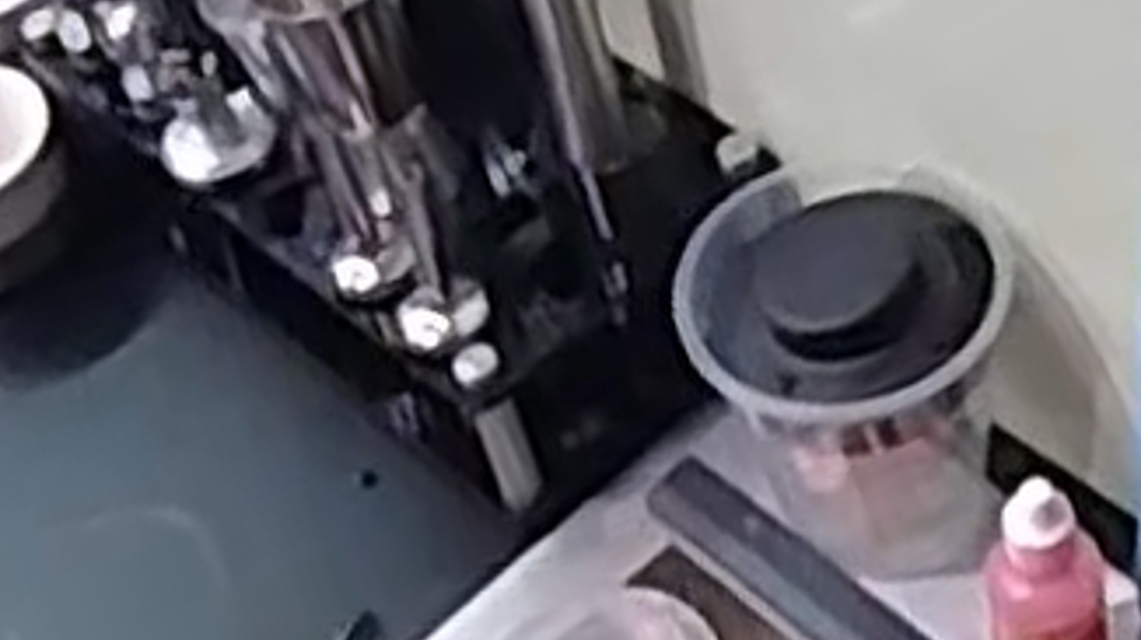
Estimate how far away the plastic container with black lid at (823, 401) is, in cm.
65.3
